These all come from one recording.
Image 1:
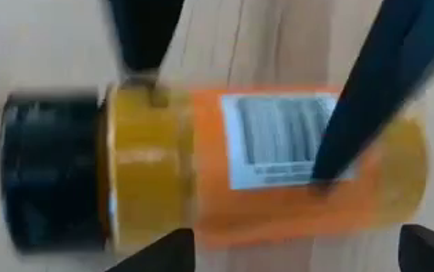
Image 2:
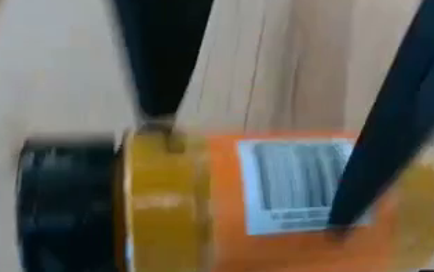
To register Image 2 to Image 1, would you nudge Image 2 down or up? Up.
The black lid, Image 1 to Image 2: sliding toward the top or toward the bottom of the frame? Toward the bottom.
